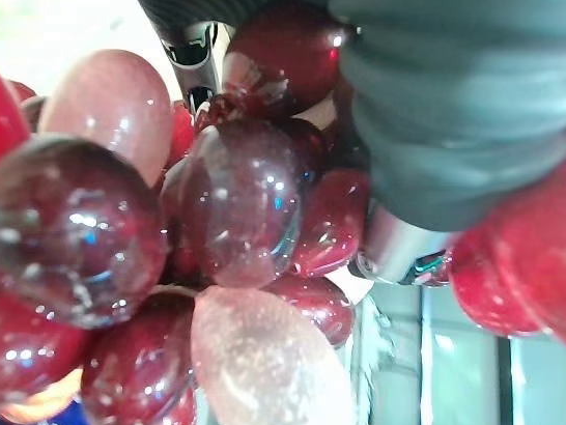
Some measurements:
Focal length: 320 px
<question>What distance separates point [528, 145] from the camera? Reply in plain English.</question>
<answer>4.8 cm from the camera.</answer>
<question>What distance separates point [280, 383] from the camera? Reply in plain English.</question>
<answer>6.1 cm from the camera.</answer>
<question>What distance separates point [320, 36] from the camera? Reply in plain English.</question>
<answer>6.3 cm from the camera.</answer>
